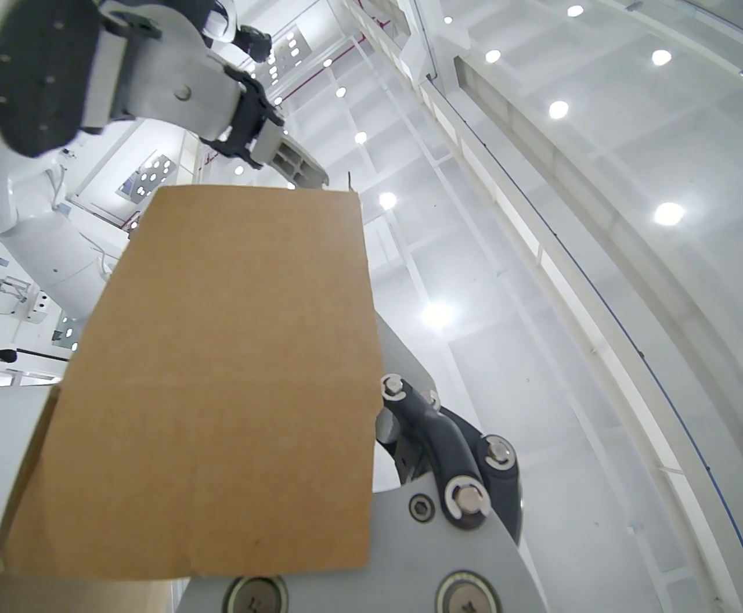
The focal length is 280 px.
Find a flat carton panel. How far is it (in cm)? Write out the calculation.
Location: (233, 377)
Endpoints: (64, 377), (379, 392)
Size in the image = √((379 - 64)² + (392 - 377)²) = 315 px
True size ≈ 7.0 cm
Depth = focal length · true size / size in the image = 280 · 7.0 / 315 = 6.2 cm
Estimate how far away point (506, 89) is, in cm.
472.0
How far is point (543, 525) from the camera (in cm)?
302.2
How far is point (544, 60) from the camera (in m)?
4.40
